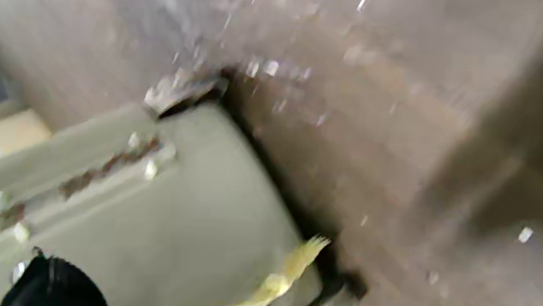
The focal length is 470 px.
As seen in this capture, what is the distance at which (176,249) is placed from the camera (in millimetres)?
263

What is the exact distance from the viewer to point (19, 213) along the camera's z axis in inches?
9.06

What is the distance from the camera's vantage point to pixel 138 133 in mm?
273

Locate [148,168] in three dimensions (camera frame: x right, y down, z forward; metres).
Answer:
(-0.071, 0.009, 0.269)

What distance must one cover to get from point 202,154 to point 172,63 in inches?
3.70

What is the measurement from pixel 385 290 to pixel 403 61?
139mm

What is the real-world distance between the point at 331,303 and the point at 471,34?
0.593 ft

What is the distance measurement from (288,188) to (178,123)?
0.263 ft

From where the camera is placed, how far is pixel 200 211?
0.905ft

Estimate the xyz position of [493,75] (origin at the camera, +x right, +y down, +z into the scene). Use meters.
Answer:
(0.081, -0.028, 0.178)

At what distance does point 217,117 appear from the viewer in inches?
11.93

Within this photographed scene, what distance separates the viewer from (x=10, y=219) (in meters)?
0.23

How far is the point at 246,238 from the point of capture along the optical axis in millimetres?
282

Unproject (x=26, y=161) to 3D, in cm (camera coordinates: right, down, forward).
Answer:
(-12.6, 0.5, 24.0)

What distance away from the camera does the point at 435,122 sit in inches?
8.07

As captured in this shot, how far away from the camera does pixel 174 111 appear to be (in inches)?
11.76

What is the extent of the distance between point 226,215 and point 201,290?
4.7cm
